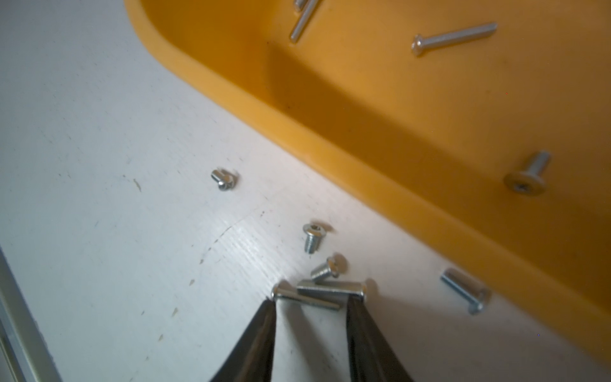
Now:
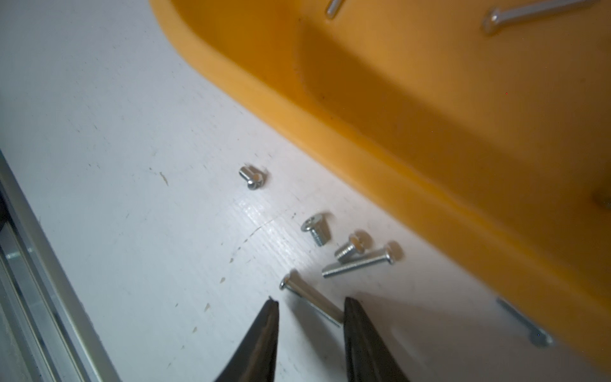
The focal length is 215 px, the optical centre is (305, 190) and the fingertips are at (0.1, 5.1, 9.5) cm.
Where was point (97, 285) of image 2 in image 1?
[56, 300]
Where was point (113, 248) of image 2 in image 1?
[77, 258]
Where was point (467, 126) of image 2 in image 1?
[408, 129]
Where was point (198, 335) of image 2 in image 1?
[164, 343]
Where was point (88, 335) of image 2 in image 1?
[40, 357]
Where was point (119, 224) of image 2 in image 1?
[87, 233]
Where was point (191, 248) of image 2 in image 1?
[161, 252]
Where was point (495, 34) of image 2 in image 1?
[421, 56]
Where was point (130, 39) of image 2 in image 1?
[112, 57]
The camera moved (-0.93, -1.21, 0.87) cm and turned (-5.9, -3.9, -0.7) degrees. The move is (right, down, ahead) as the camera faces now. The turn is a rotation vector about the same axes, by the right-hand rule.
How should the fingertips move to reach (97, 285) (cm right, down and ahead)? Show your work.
Match in image 1: (56, 300)
Lens distortion: small
Corrected for the turn = (56, 300) rotated by (5.9, 3.9, 0.7) degrees = (96, 264)
Shift in y = 264 - 285 = -21 px
Pixels from centre = 264 - 190 = 74 px
Depth = (focal length * move down - pixels from centre * move ahead) / shift = (215 * (-1.21) - 74 * 0.87) / (-21) = (-260.15 - 64.38) / (-21) = -324.53 / (-21) = 15.5 cm
Right of the camera: about -15.1 cm
Down from the camera: about 6.4 cm
From the fingertips = (right, down, depth) - fingertips = (-15.1, 6.4, 15.5) - (0.1, 5.1, 9.5) = (-15.2, 1.3, 6.0) cm
Would the fingertips close on that exact spot? no
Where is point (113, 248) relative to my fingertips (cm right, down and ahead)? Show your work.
Match in image 1: (77, 258)
Lens distortion: small
Corrected for the turn = (77, 258) rotated by (5.9, 3.9, 0.7) degrees = (110, 228)
Shift in y = 228 - 248 = -20 px
Pixels from centre = 228 - 190 = 38 px
Depth = (focal length * move down - pixels from centre * move ahead) / shift = (215 * (-1.21) - 38 * 0.87) / (-20) = (-260.15 - 33.06) / (-20) = -293.21 / (-20) = 14.7 cm
Right of the camera: about -13.2 cm
Down from the camera: about 3.7 cm
From the fingertips = (right, down, depth) - fingertips = (-13.2, 3.7, 14.7) - (0.1, 5.1, 9.5) = (-13.3, -1.4, 5.2) cm
Would the fingertips close on that exact spot? no
